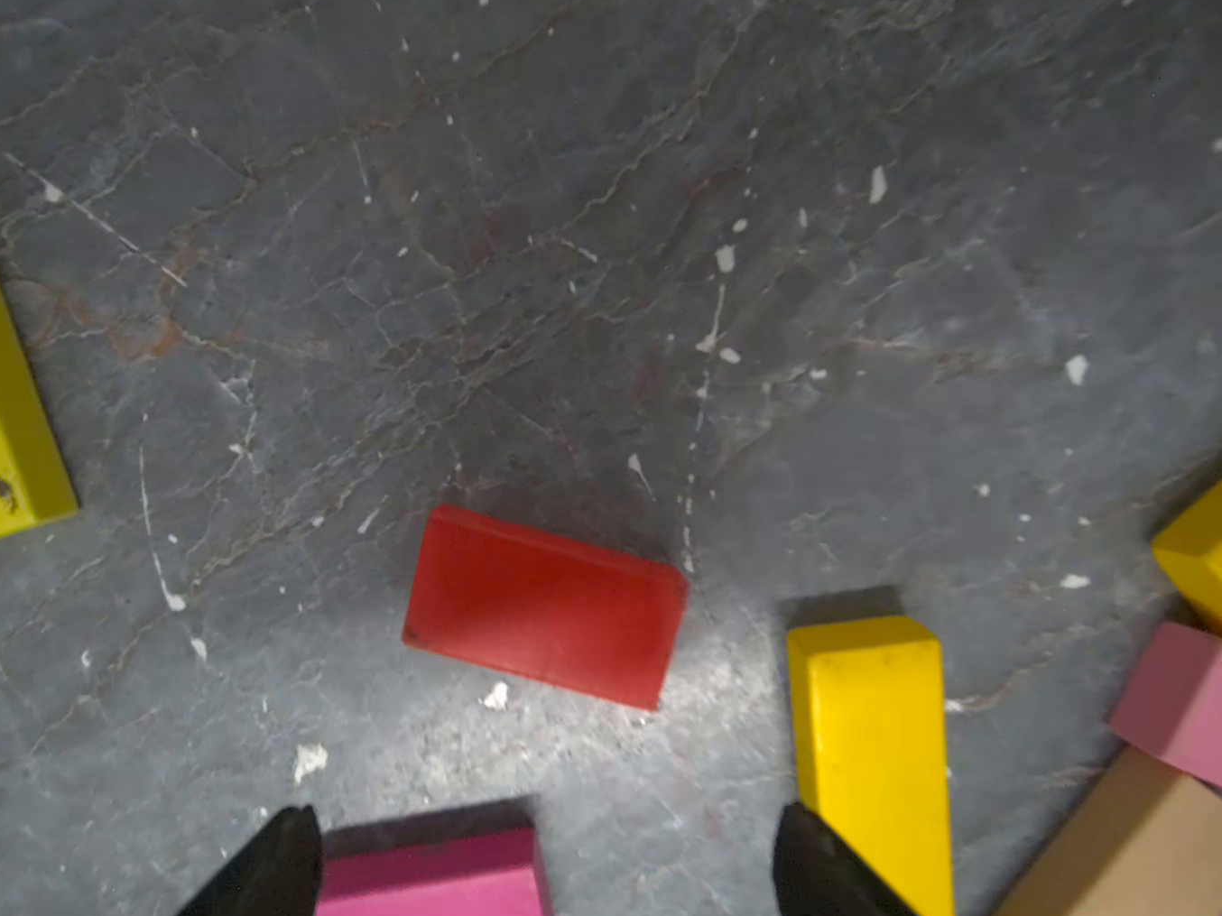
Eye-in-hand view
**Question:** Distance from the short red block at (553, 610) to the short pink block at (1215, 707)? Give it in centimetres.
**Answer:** 15.1 centimetres.

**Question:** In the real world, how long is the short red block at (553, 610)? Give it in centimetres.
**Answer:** 5.9 centimetres.

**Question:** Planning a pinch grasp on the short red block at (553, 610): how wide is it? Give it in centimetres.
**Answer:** 3.1 centimetres.

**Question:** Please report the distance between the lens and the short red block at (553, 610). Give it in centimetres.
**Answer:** 13.6 centimetres.

